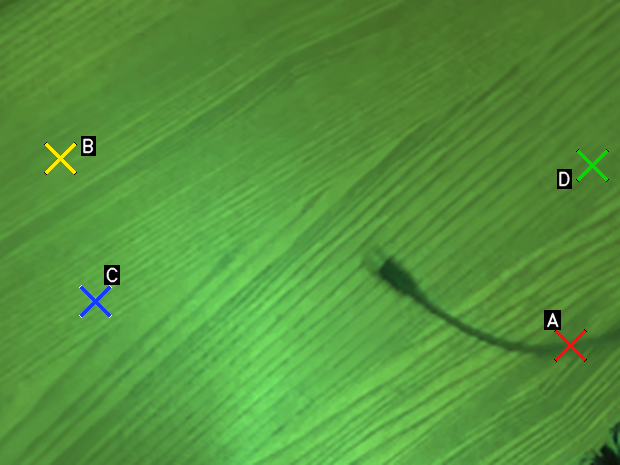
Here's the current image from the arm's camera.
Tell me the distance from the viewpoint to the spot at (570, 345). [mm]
501
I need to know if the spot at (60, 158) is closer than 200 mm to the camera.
Nope.
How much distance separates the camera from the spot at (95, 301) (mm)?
467
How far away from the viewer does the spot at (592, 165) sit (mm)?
545
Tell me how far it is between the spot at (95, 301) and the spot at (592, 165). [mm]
374
